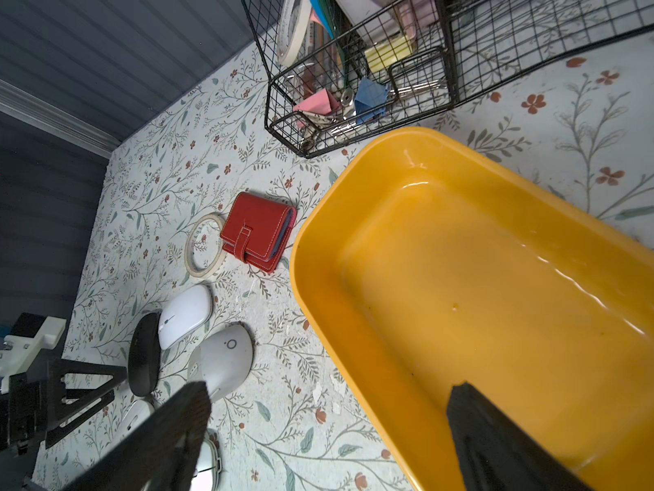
Question: If a printed copy of the photo were rotated by 180 degrees twice, where would the black mouse be, left or right?
A. right
B. left
Answer: B.

Question: If the black mouse were pushed directly away from the red leather wallet, would it move to the right or left in the image?
A. left
B. right
Answer: A.

Question: Suppose you tipped the photo onto its side so its top edge faced right. Which of the black mouse or the red leather wallet would sit nearer the left edge?
A. the black mouse
B. the red leather wallet
Answer: A.

Question: If the picture loses rows of pixels from its top, does the black mouse outlast the red leather wallet?
A. no
B. yes
Answer: B.

